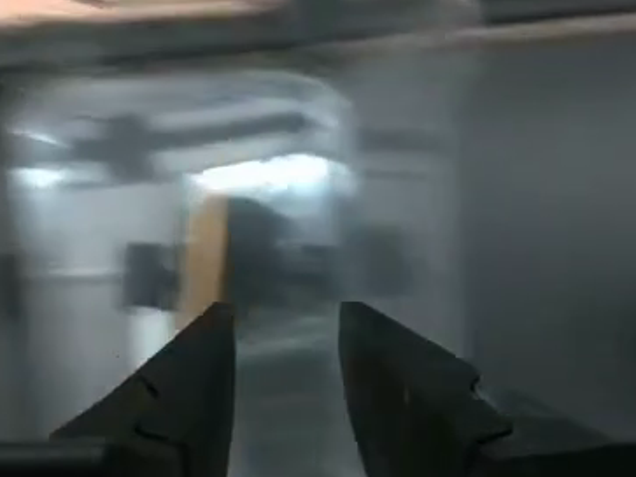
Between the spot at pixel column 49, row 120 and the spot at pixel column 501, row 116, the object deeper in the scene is the spot at pixel column 501, row 116.
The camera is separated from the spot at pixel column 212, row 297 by 0.257 m.
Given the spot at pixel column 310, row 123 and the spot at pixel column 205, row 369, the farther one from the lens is the spot at pixel column 310, row 123.
